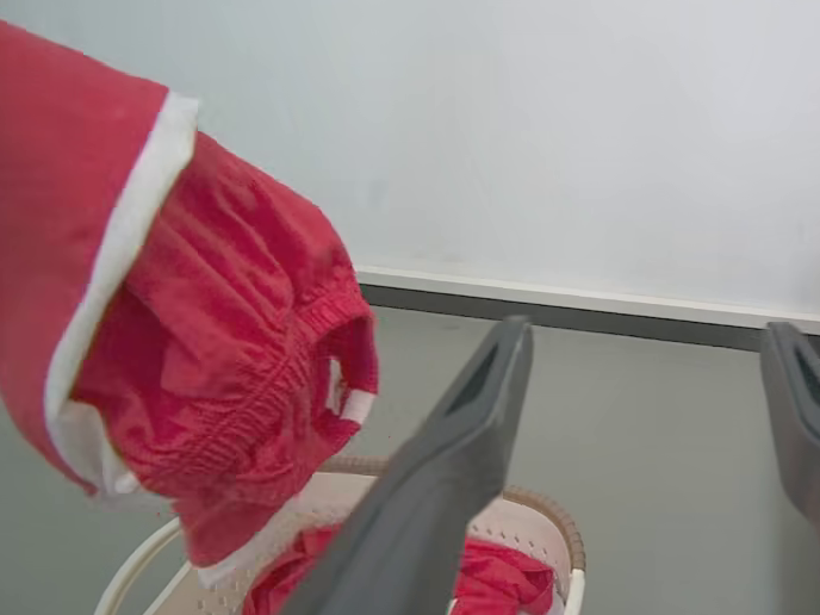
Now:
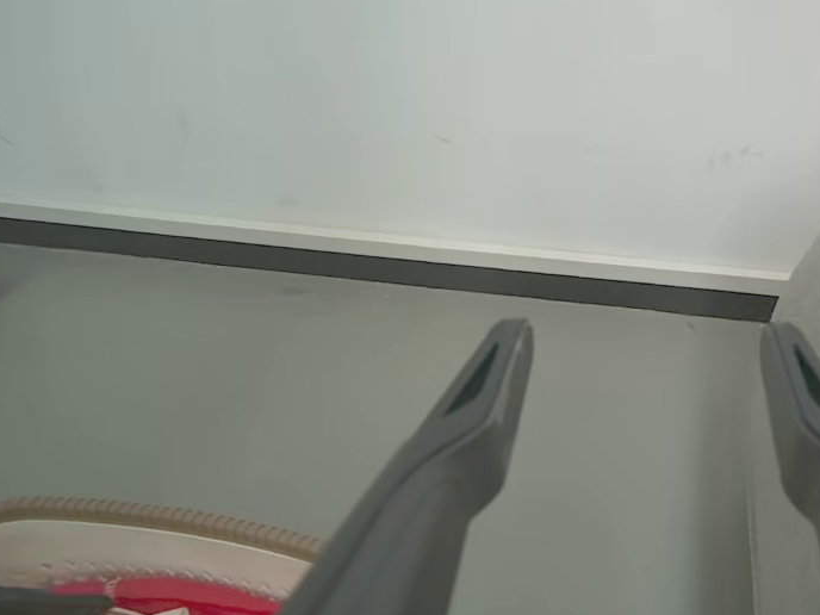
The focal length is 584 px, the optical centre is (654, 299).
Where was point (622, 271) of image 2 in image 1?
[711, 314]
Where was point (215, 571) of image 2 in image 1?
hidden
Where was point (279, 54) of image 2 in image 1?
[457, 146]
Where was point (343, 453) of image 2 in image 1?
hidden
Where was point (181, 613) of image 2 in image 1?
hidden
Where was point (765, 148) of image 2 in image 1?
out of view
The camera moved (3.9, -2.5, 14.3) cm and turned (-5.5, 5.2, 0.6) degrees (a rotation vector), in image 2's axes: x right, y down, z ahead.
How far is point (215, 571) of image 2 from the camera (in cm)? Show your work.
Match in image 1: hidden, so can't triangulate
Depth by eye ≈ 32.9 cm
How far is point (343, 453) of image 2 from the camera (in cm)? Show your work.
Match in image 1: hidden, so can't triangulate
Depth by eye ≈ 52.4 cm
